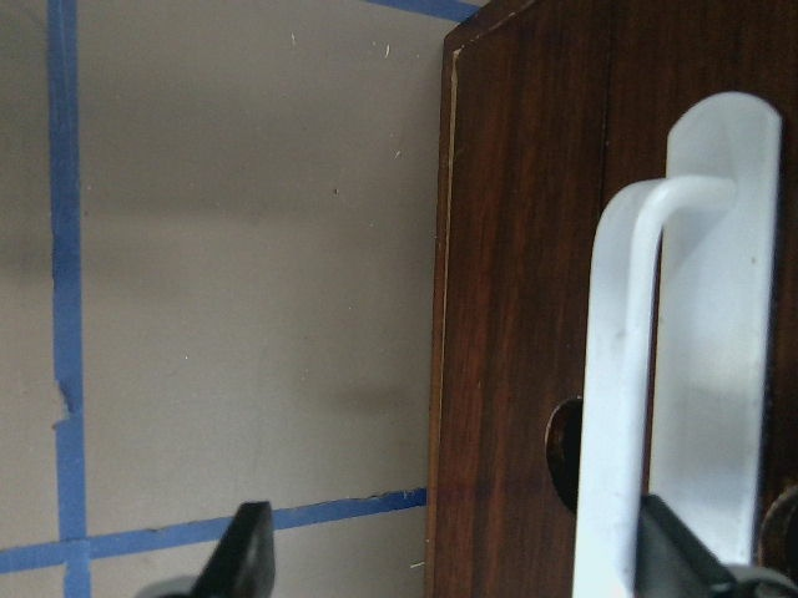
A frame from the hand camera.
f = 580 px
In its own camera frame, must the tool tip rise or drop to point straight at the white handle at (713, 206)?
up
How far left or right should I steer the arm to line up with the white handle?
62 millimetres right
